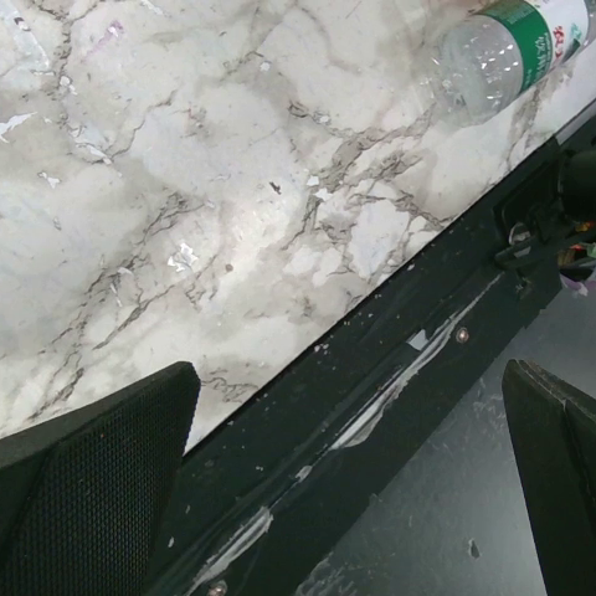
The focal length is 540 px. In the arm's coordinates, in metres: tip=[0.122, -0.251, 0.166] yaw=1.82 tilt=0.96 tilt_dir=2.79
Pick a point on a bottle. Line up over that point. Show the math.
Bottle: pixel (492, 56)
Spot straight below the gripper: (158, 310)
Error right in the picture ≈ 0.186 m
Error up in the picture ≈ 0.146 m
Picture right, in the arm's axes = (cos(yaw), sin(yaw)) = (cos(1.82), sin(1.82)) = (-0.247, 0.969)
Picture up, in the arm's axes = (-sin(yaw), cos(yaw)) = (-0.969, -0.247)
Move = error right × picture right + error up × picture up = 0.186 × (-0.247, 0.969) + 0.146 × (-0.969, -0.247) = (-0.187, 0.144) m
New position = tip + move = (0.122, -0.251) + (-0.187, 0.144) = (-0.065, -0.107) m
Distance to move = √((-0.187)² + 0.144²) = 0.236 m
Lined up before moving (within 0.02 m)? 0.236 ≥ 0.02, so no
